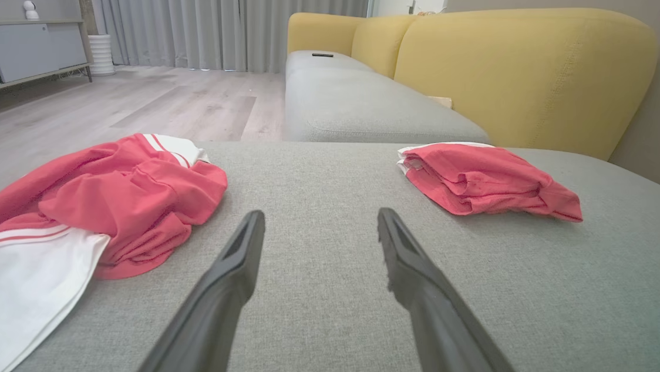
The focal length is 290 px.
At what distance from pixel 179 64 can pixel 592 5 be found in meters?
3.909

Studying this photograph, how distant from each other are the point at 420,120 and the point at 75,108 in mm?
2191

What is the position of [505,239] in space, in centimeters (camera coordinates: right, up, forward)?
(18.8, -5.7, 30.9)

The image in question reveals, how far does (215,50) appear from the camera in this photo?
11.527 feet

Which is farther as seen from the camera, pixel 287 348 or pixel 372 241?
pixel 372 241

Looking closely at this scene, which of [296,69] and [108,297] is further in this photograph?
[296,69]

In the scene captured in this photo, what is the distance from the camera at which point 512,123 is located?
2.717 feet

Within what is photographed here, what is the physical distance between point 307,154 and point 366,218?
0.184m

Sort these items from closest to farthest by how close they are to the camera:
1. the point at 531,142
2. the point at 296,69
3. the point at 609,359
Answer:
the point at 609,359 < the point at 531,142 < the point at 296,69

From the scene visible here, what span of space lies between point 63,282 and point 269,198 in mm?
195

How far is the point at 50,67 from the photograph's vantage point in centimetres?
197.3

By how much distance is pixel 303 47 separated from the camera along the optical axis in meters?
2.847

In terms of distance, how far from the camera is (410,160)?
1.288 ft

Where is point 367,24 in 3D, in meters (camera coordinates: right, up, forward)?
(0.306, 1.333, 2.386)

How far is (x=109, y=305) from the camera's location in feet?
0.664

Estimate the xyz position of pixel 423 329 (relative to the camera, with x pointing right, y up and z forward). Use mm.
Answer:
(23, -36, 71)

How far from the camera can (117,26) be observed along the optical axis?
3.218 meters

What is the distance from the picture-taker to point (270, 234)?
281 millimetres

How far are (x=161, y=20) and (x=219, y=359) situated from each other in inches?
167.49

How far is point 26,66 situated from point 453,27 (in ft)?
8.504

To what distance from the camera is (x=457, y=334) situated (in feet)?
0.199

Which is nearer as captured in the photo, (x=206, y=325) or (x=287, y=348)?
(x=206, y=325)

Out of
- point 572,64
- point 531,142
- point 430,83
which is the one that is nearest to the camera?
point 572,64
